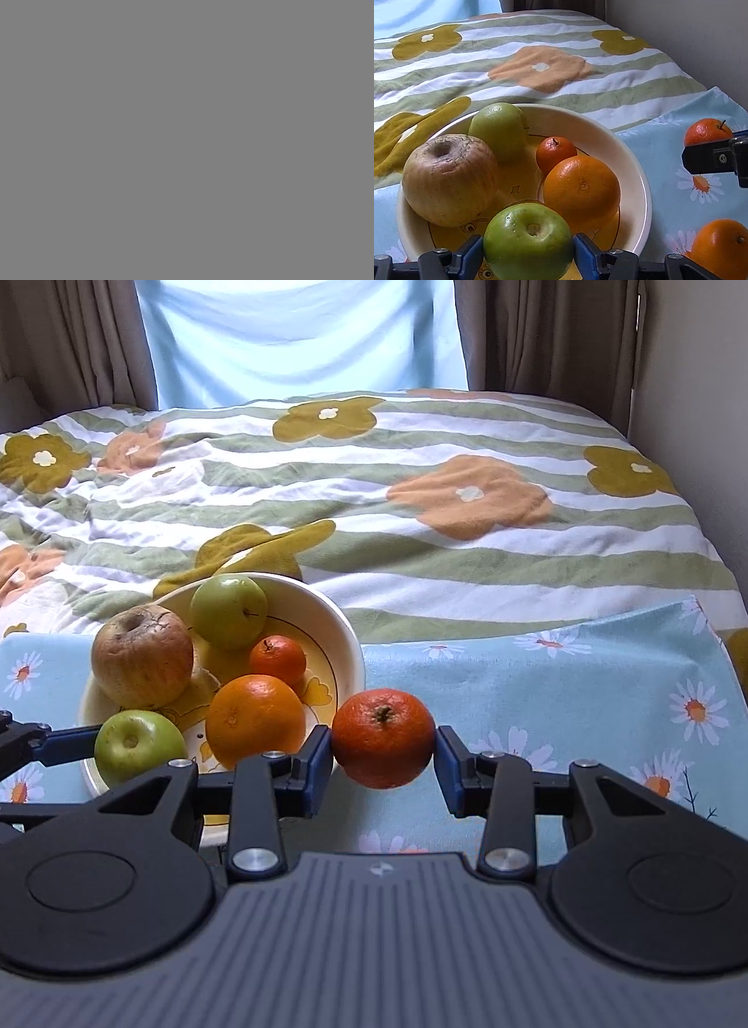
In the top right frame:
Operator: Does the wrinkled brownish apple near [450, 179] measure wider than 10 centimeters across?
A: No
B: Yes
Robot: A
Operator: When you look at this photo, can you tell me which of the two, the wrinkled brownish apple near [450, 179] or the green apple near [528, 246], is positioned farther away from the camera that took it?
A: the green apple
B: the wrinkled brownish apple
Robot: B
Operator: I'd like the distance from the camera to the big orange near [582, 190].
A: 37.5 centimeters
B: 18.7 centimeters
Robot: B
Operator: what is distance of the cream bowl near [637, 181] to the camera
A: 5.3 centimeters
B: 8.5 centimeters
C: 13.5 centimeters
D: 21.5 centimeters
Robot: D
